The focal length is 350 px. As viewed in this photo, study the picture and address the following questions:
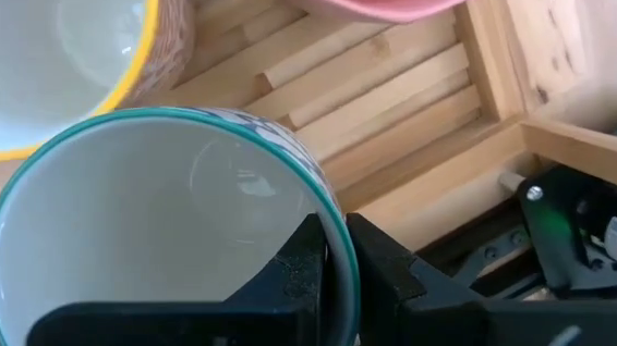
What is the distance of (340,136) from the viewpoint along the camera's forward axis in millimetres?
217

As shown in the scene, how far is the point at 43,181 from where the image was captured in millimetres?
89

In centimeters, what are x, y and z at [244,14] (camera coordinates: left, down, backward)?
(3.3, -8.3, -18.4)

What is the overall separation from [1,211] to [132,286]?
46 mm

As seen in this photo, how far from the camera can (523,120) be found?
208mm

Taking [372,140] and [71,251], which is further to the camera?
[372,140]

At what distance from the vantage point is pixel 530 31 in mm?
215

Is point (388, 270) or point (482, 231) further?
point (482, 231)

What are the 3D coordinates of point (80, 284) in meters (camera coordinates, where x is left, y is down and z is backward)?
(0.068, 0.033, -0.105)

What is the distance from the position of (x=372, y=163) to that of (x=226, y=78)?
0.338ft

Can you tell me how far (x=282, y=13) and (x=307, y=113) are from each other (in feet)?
0.184

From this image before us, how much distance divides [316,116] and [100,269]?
0.138 meters

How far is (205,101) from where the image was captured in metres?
0.196

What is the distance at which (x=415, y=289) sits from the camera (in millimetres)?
63

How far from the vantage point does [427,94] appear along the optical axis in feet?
0.715

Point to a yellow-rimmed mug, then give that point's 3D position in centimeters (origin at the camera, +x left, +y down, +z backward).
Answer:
[57, 45], at (12.5, -6.4, -17.2)

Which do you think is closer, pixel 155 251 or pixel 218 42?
pixel 155 251

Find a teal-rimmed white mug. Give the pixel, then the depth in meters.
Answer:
(166, 242), 0.127 meters

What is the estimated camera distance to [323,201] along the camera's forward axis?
0.082 m
